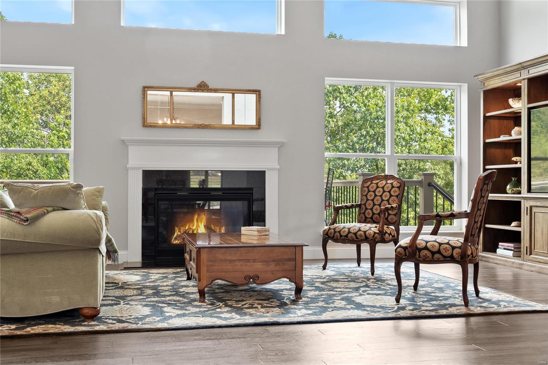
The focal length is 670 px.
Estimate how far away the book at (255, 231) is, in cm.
607.5
